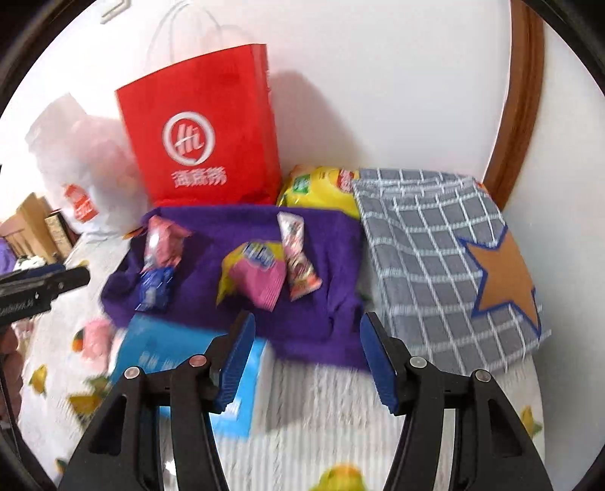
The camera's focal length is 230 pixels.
How far away from the viewer does the spot at (x=273, y=386) sit?
1: 206 mm 2: 412 mm
1
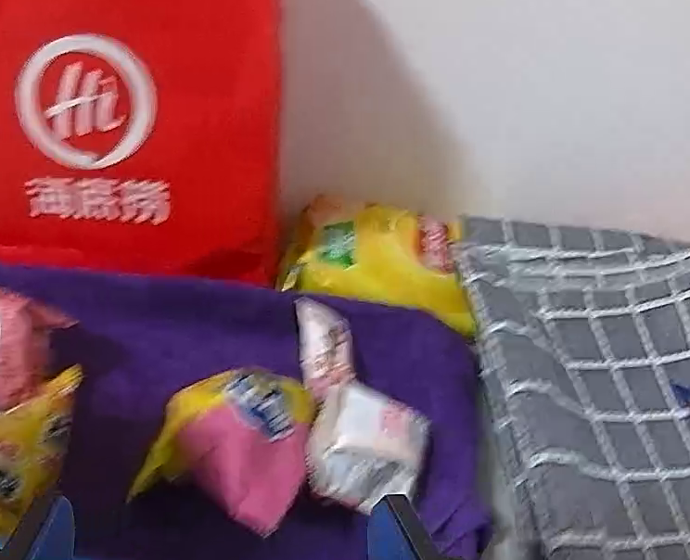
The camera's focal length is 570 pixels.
How far away from the viewer does the spot at (x=298, y=457) sit?
1: 23 mm 2: 235 mm 3: 108 mm 4: 50 mm
2
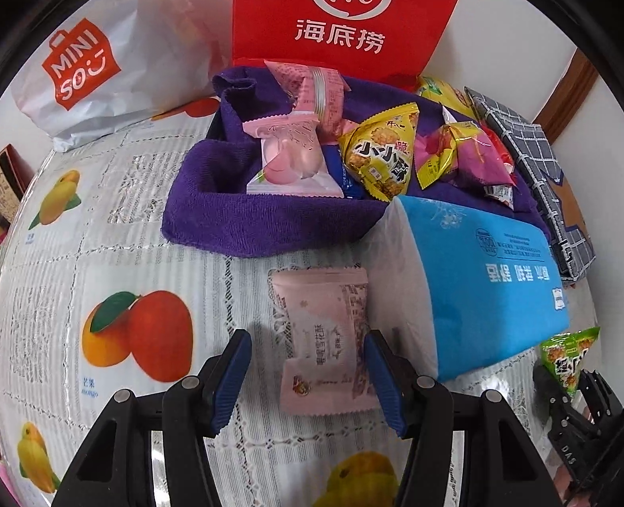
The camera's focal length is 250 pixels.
How far away from the viewer does the spot at (x=142, y=214) sit?
1: 369 mm 2: 144 mm 3: 230 mm 4: 90 mm
2
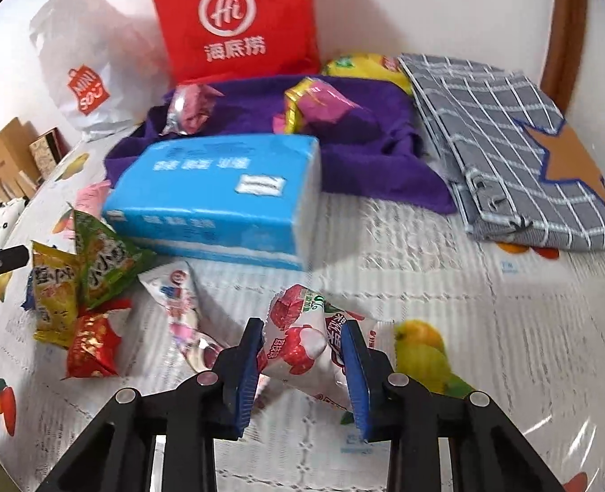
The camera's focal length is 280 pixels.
How far away from the viewer does the spot at (x=331, y=169) sit?
1: 332 mm 2: 215 mm
2
